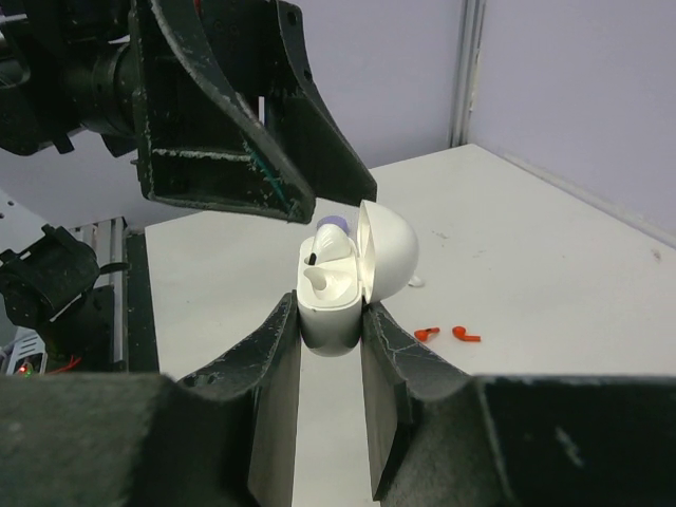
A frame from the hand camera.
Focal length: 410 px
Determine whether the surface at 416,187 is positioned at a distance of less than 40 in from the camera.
Yep
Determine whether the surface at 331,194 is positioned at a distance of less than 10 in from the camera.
Yep
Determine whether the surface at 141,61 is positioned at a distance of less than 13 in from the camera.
Yep
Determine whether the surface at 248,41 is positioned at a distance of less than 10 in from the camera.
Yep
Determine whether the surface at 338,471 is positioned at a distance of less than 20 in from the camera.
Yep
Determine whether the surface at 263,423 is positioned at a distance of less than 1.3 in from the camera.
Nope
